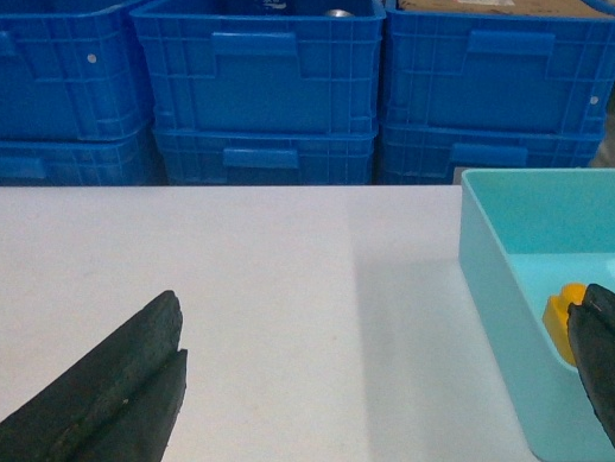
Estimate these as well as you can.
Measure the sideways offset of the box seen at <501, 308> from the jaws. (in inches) right: 4 inches
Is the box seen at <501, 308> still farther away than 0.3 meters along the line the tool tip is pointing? no
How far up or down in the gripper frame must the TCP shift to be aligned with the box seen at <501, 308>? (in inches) down: 7 inches
